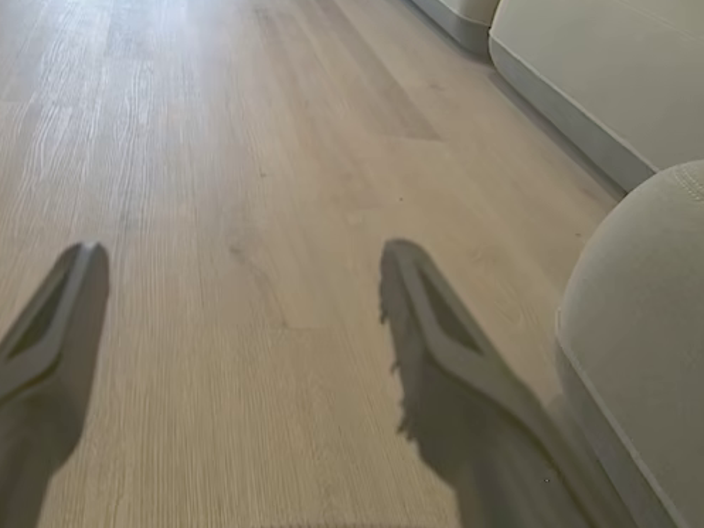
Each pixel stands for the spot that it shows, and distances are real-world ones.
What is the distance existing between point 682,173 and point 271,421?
477 mm

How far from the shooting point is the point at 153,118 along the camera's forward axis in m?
1.275

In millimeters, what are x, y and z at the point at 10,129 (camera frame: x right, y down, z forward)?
(-598, -232, 1136)

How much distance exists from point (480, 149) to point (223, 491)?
98.7cm

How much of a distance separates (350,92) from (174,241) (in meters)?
0.743

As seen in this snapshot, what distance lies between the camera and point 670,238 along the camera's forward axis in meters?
0.654

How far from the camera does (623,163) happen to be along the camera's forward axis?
1.331m

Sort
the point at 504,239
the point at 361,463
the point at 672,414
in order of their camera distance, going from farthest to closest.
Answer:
the point at 504,239, the point at 361,463, the point at 672,414

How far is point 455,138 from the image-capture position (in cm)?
149.1

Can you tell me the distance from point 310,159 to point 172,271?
1.411ft

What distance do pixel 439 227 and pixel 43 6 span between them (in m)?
1.215

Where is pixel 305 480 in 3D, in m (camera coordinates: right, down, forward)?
(-0.049, 0.213, 0.714)

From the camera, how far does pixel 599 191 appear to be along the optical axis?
140.9 cm

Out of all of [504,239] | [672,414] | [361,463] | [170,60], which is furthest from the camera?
[170,60]

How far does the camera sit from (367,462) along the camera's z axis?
2.472ft

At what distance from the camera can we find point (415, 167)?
4.382 feet

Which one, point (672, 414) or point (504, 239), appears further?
point (504, 239)

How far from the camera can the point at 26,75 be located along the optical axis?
131.8 cm

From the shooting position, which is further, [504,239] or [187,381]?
[504,239]

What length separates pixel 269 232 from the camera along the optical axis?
1.053m

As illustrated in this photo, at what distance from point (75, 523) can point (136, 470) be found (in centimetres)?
7.6

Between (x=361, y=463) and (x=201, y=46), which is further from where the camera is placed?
(x=201, y=46)

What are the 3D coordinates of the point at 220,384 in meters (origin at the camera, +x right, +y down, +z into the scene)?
(-0.150, 0.134, 0.787)
